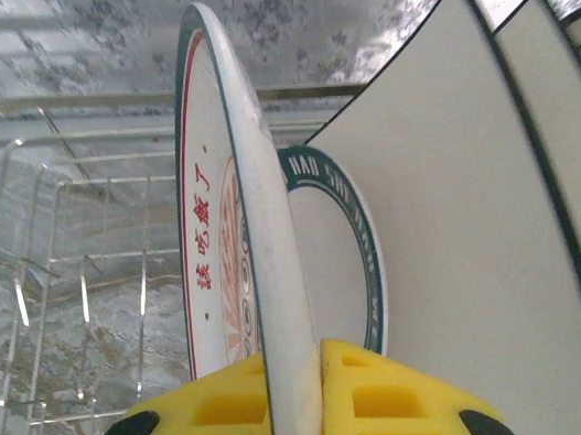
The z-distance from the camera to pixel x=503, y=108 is 15.5 cm.
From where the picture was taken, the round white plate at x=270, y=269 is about 6.2 cm away.
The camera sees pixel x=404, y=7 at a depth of 30.8 cm.
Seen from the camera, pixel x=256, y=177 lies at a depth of 6.5 cm.
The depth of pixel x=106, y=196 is 36.8 cm.
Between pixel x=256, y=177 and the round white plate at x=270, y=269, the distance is 1.4 cm.
